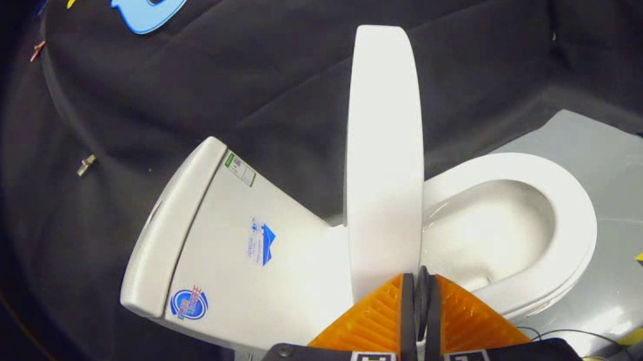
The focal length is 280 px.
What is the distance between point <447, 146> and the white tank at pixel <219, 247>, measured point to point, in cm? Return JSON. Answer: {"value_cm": 88.6}
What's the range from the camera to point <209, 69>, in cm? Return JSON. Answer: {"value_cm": 73.1}
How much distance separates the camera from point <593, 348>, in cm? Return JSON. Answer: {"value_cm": 30.5}
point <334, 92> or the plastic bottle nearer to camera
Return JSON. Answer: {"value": null}
